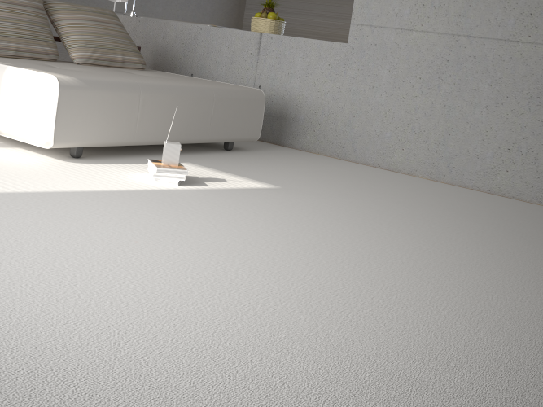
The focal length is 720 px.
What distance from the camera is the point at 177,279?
259 cm

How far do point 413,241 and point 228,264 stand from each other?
119 centimetres

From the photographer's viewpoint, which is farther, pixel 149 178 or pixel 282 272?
pixel 149 178

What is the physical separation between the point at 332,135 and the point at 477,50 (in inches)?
58.1

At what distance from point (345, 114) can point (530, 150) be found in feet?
5.26

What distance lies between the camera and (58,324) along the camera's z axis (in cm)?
209

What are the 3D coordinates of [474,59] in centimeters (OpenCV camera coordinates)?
(159, -113, 554)

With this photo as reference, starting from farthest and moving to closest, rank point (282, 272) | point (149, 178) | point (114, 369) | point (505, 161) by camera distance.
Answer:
point (505, 161) > point (149, 178) > point (282, 272) > point (114, 369)

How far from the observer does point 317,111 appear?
640 cm

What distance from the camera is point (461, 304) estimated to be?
9.08 feet

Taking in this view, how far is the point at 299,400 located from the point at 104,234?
144 cm

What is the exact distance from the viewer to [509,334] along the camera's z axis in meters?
2.52

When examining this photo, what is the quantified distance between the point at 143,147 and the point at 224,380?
12.1ft

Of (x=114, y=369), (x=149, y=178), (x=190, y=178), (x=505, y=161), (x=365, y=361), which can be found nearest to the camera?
(x=114, y=369)

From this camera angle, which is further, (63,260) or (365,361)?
(63,260)

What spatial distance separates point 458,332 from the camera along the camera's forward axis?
2.47 metres

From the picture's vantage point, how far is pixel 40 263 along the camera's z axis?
256 centimetres

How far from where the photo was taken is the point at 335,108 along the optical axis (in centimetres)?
629

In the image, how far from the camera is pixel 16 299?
2.22 metres

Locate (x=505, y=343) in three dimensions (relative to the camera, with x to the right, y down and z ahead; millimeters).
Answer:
(771, 454, 2439)

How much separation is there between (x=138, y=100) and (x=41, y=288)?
8.59ft

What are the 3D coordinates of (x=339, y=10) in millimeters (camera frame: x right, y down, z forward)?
(1047, -2933, 10729)

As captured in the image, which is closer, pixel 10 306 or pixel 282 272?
pixel 10 306
